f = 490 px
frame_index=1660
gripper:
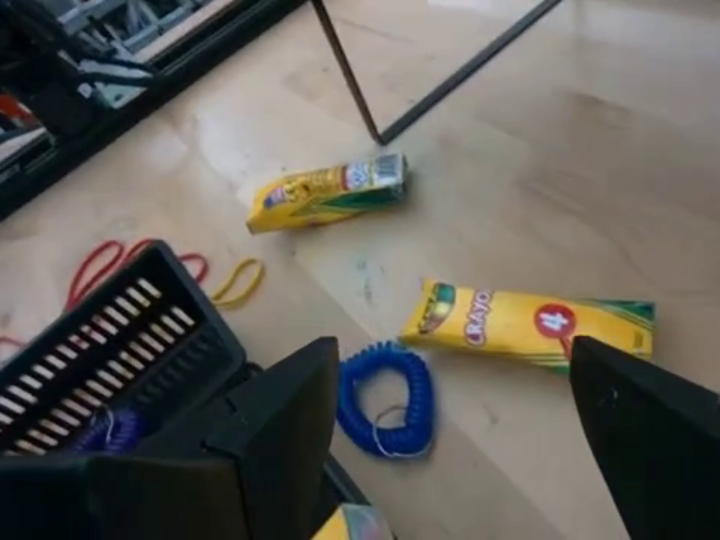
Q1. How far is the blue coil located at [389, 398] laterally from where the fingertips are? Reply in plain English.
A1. 0.7 inches left or so.

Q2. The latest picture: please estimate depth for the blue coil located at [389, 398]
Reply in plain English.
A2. Looks like 8.3 inches.

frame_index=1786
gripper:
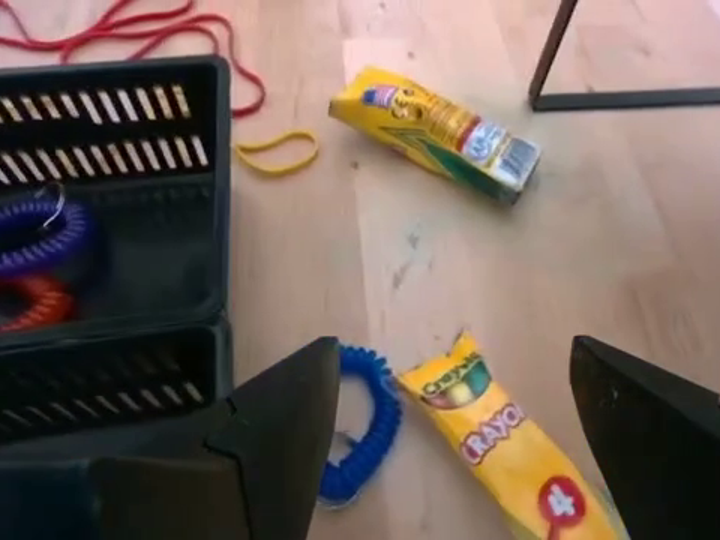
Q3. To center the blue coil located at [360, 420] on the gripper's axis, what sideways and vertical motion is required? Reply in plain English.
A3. I'd say 1.1 inches left and 2.2 inches down.

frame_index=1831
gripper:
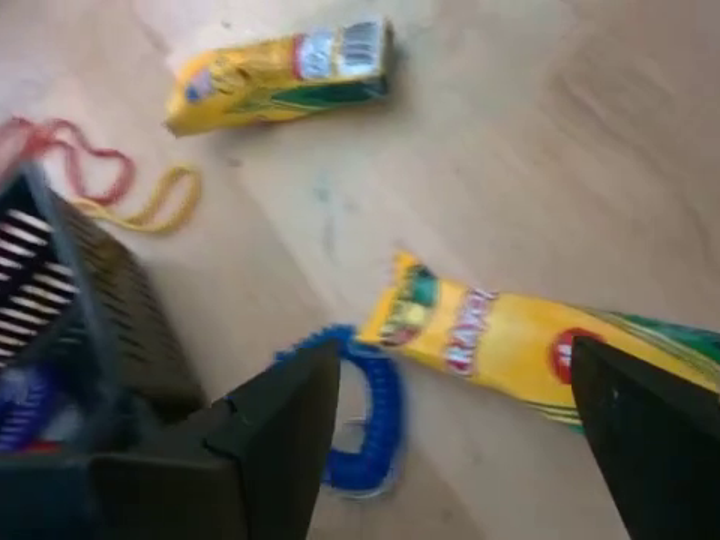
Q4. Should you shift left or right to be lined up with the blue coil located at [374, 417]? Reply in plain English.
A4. Left, as far as I can tell.

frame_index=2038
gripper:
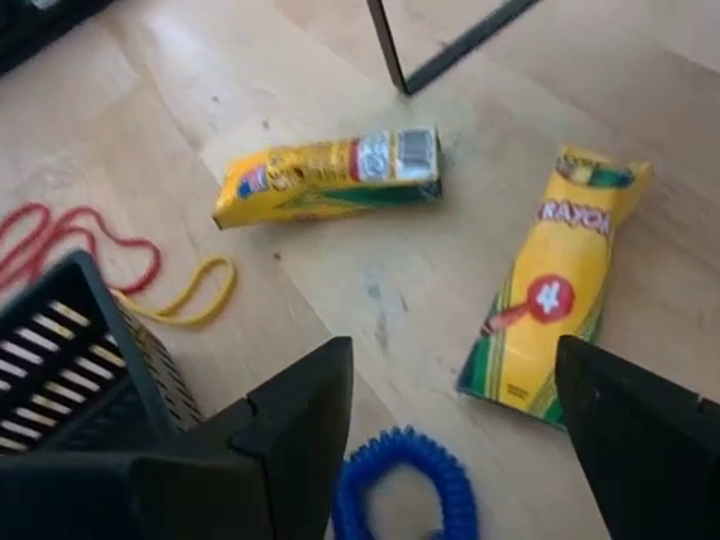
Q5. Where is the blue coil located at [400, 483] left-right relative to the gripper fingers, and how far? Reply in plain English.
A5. Around 0.5 inches left.

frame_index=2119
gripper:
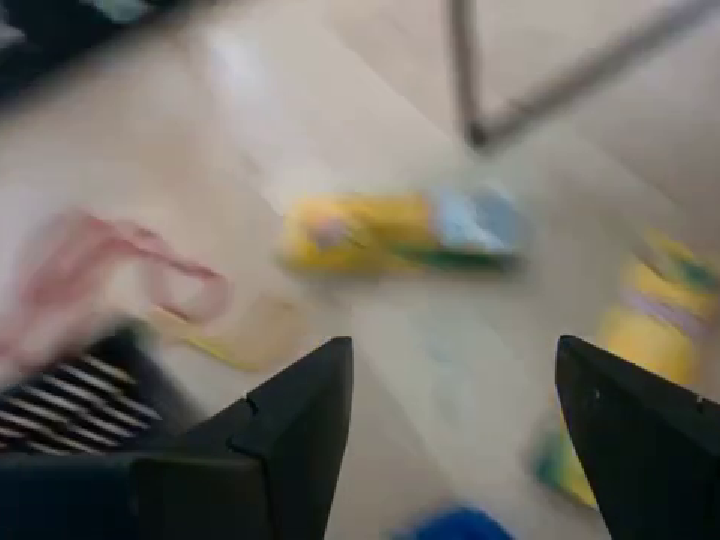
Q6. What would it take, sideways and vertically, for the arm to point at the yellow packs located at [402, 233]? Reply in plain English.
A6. Shift 0.5 inches left and 0.1 inches up.

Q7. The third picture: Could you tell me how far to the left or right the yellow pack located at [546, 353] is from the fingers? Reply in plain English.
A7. Close to 1.0 inches right.

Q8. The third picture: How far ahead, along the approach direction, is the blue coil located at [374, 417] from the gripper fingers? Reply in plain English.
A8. 1.1 inches ahead.

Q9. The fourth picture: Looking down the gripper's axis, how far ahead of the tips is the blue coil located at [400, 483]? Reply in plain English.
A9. Approximately 1.0 inches.

